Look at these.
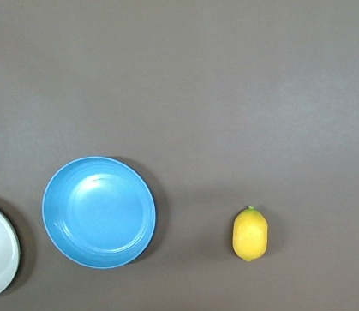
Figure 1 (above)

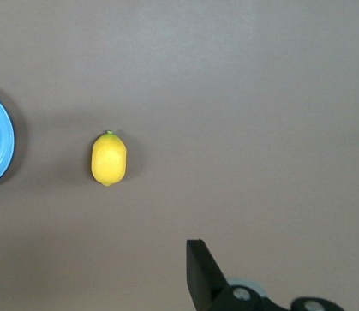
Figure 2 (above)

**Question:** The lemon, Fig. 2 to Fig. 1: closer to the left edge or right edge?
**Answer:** Right edge

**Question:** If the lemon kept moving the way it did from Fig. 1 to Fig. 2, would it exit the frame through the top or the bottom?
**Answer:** The top

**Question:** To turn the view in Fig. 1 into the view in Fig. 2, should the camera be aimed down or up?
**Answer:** Down

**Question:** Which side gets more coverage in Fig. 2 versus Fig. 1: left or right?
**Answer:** Right

